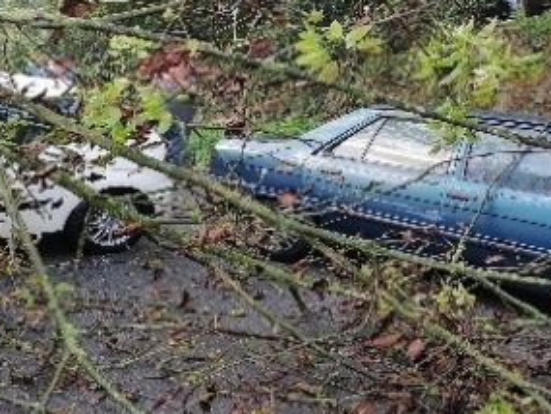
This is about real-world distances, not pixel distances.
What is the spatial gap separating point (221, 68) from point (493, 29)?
0.88m

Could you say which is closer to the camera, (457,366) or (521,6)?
(457,366)

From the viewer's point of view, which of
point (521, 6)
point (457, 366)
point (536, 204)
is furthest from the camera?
point (521, 6)

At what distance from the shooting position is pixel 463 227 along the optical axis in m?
6.20

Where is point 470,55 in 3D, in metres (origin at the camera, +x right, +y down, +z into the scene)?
(0.58, -0.45, 2.78)

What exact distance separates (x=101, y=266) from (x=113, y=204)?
4335 mm

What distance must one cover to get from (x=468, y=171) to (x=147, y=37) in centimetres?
444

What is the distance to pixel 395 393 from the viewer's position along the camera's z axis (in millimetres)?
4487

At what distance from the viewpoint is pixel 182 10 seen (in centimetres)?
275

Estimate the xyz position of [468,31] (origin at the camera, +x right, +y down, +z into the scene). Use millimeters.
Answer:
(579, -528, 2815)

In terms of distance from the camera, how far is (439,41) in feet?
9.56

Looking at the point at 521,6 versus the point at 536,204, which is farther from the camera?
the point at 521,6

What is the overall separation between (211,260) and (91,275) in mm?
3726

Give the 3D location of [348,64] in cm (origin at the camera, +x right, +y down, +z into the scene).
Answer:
(23, -45, 289)

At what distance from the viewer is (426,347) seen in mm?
4041

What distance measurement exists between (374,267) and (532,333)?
208 cm

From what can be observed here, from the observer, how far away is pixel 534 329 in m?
4.84

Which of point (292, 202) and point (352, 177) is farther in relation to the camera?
point (352, 177)

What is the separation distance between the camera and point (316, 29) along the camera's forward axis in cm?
287

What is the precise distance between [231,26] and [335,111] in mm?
3902

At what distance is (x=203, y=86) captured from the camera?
10.3 ft

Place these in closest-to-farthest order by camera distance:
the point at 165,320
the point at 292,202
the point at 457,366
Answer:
the point at 292,202 → the point at 457,366 → the point at 165,320

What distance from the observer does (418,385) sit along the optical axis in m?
4.58
